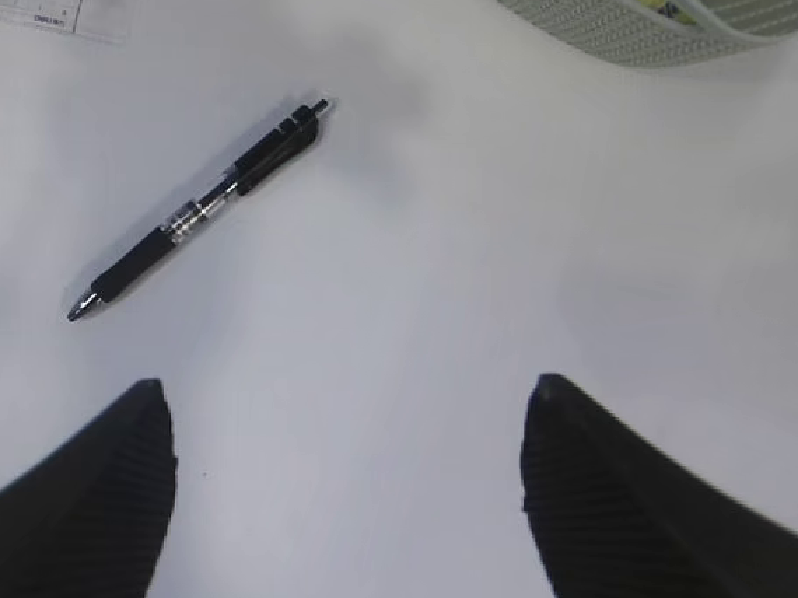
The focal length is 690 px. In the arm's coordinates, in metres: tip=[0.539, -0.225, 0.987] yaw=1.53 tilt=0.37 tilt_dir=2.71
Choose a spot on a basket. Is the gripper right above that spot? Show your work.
Basket: at (574, 14)
Going straight down, the gripper lands at: (273, 271)
Offset right in the picture: about 0.128 m
Offset up in the picture: about 0.112 m
Picture right, in the arm's axes = (cos(yaw), sin(yaw)) = (cos(1.53), sin(1.53)) = (0.041, 0.999)
Picture up, in the arm's axes = (-sin(yaw), cos(yaw)) = (-0.999, 0.041)
Move = offset right * picture right + offset up * picture up = 0.128 * (0.041, 0.999) + 0.112 * (-0.999, 0.041) = (-0.107, 0.132) m
New position = tip + move = (0.539, -0.225) + (-0.107, 0.132) = (0.432, -0.093) m
Distance to move = sqrt((-0.107)^2 + 0.132^2) = 0.170 m
Lined up (within 0.02 m)? 0.170 >= 0.02, so no
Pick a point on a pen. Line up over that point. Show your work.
Pen: at (203, 207)
Going straight down, the gripper lands at: (273, 271)
Offset right in the picture: about -0.030 m
Offset up in the picture: about 0.030 m
Picture right, in the arm's axes = (cos(yaw), sin(yaw)) = (cos(1.53), sin(1.53)) = (0.041, 0.999)
Picture up, in the arm's axes = (-sin(yaw), cos(yaw)) = (-0.999, 0.041)
Move = offset right * picture right + offset up * picture up = -0.030 * (0.041, 0.999) + 0.030 * (-0.999, 0.041) = (-0.031, -0.029) m
New position = tip + move = (0.539, -0.225) + (-0.031, -0.029) = (0.508, -0.254) m
Distance to move = sqrt((-0.031)^2 + (-0.029)^2) = 0.042 m
Lined up before moving (within 0.02 m)? 0.042 >= 0.02, so no
